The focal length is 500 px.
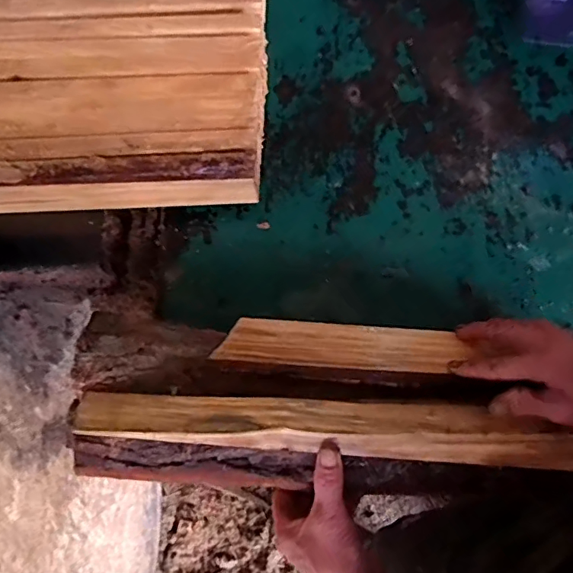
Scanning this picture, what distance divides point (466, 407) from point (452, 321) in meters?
0.113

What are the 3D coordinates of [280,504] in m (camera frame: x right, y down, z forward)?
(-0.006, 0.199, 0.444)

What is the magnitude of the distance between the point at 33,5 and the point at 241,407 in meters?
0.446

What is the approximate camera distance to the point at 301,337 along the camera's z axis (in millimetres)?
485

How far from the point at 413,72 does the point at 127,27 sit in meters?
0.313

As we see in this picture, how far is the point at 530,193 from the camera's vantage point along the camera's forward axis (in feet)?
1.797

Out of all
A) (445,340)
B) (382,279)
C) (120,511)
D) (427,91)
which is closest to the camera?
(445,340)

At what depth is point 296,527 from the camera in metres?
0.420

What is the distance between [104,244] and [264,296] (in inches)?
7.06

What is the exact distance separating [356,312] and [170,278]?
20.3 centimetres

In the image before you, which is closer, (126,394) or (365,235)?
(126,394)

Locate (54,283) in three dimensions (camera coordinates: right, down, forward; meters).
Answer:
(-0.254, -0.003, 0.557)

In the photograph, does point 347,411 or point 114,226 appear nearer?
point 347,411

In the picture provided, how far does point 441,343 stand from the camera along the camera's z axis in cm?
47.3

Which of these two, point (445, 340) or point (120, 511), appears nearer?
point (445, 340)

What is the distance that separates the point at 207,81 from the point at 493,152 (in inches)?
12.50

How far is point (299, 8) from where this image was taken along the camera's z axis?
0.622 meters

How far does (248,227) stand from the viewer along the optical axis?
1.825 feet

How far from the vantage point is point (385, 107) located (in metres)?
0.583

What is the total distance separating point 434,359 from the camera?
1.506 ft

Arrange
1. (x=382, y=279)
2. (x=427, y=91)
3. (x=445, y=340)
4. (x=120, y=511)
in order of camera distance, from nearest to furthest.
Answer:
(x=445, y=340) → (x=382, y=279) → (x=427, y=91) → (x=120, y=511)

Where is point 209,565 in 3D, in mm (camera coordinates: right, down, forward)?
(-185, 668, 1157)

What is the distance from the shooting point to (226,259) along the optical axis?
54.9cm
